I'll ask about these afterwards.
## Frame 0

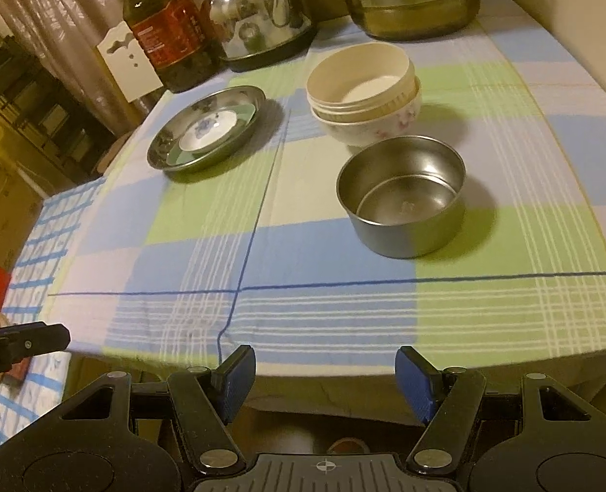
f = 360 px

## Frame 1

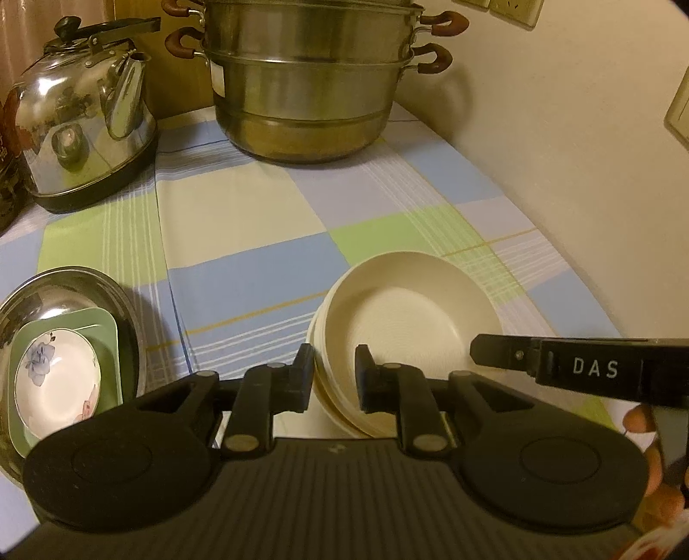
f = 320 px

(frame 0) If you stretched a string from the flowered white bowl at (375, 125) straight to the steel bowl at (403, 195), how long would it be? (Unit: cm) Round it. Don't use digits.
Seven centimetres
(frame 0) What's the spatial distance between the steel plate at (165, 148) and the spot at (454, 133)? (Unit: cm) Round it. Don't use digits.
Forty-five centimetres
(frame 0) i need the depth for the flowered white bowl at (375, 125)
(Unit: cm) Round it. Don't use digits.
Thirty-four centimetres
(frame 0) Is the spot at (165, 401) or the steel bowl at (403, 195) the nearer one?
The spot at (165, 401)
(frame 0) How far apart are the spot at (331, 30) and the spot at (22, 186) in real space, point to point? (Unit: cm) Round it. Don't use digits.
One hundred sixty-five centimetres
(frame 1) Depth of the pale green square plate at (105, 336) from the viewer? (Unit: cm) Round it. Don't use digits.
Twenty-two centimetres
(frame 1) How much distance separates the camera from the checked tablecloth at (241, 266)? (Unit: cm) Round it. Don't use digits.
Thirty centimetres
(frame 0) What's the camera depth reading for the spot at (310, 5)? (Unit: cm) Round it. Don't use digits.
Seventy-three centimetres
